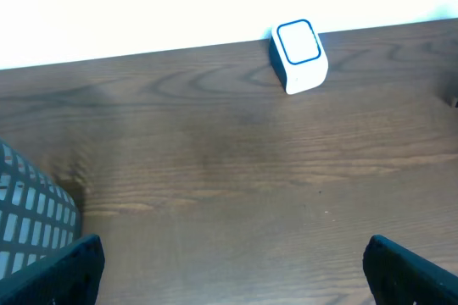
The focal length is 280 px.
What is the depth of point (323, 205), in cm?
47.8
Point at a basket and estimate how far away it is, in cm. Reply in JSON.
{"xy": [19, 220], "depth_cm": 28.8}
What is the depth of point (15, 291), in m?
0.060
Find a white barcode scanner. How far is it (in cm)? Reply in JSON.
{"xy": [298, 58], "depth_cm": 52.3}
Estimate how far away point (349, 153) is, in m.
0.517
